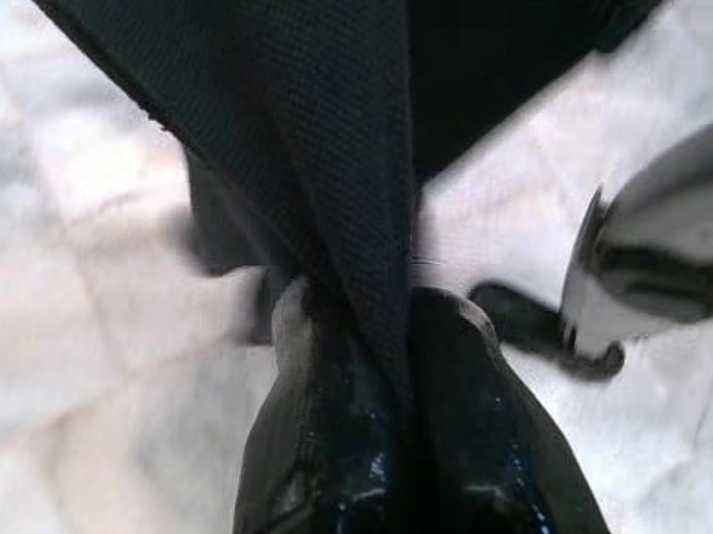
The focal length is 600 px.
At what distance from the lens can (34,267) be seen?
2.295 ft

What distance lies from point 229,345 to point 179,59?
654 millimetres

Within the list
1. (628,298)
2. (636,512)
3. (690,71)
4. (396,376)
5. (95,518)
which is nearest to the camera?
(396,376)

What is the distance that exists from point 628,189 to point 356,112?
368mm

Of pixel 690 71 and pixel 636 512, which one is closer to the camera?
pixel 636 512

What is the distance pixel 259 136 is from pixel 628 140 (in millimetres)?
912

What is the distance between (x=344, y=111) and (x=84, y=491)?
2.320 ft

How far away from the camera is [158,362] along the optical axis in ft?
2.272

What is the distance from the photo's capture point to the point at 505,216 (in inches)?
31.58

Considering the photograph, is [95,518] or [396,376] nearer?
[396,376]

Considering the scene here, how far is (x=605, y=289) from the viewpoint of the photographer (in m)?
0.444

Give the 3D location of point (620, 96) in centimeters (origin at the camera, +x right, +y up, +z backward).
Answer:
(38.8, 25.1, -88.9)

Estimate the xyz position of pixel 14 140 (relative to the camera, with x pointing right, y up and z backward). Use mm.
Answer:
(-437, 161, -738)

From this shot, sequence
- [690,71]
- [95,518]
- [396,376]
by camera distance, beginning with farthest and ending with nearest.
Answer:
[690,71] > [95,518] > [396,376]

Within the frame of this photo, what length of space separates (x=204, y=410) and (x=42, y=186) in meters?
0.346

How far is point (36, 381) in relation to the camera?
0.670 m

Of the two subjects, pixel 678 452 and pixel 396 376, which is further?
pixel 678 452

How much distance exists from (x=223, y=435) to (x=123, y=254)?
24.8 cm

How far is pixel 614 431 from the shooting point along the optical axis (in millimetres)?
757

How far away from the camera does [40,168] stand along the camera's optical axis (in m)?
0.731

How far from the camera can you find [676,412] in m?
0.780

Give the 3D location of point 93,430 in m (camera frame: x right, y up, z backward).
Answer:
(-0.294, -0.183, -0.667)

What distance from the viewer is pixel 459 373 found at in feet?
0.216
